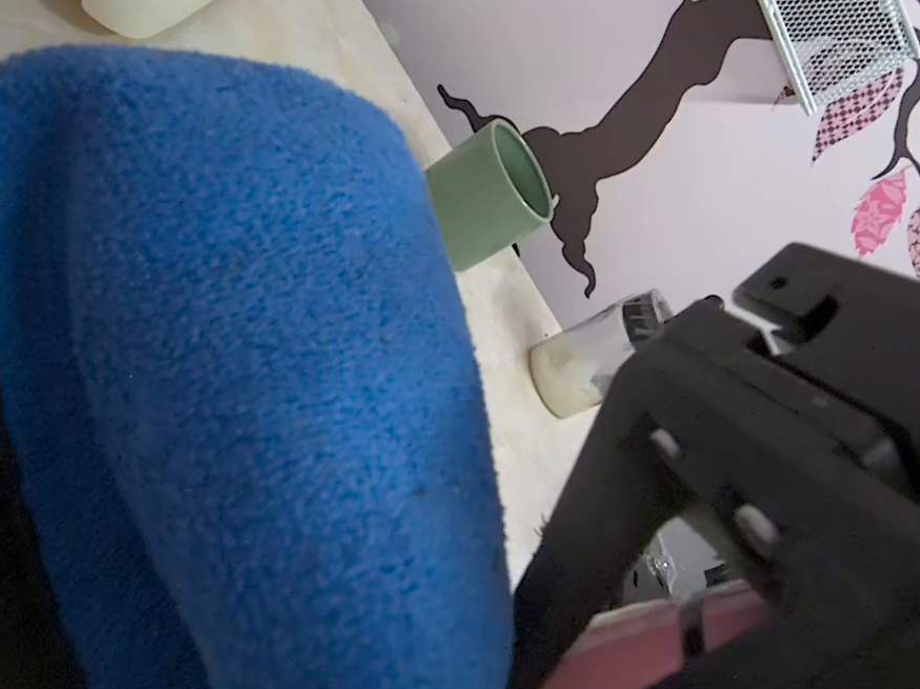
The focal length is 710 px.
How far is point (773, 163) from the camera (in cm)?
62.0
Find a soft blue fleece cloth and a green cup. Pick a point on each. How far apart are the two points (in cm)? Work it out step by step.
Soft blue fleece cloth: pixel (214, 290), depth ≈ 7.1 cm
Green cup: pixel (487, 185), depth ≈ 48.3 cm
Difference across the image ≈ 13.0 cm
Depth difference = 48.3 - 7.1 = 41.2 cm
Total distance = √(difference across the image² + depth difference²) = √(13.0² + 41.2²) = 43.2 cm
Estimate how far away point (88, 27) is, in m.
0.335
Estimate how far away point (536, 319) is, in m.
0.650
